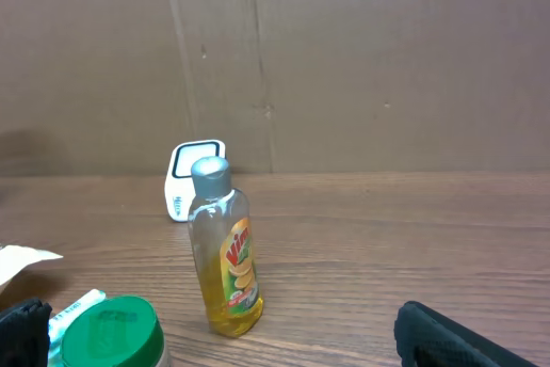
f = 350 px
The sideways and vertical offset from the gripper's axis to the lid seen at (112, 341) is 79 millimetres to the left and 114 millimetres down.
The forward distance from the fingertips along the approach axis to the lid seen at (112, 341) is 93 millimetres.
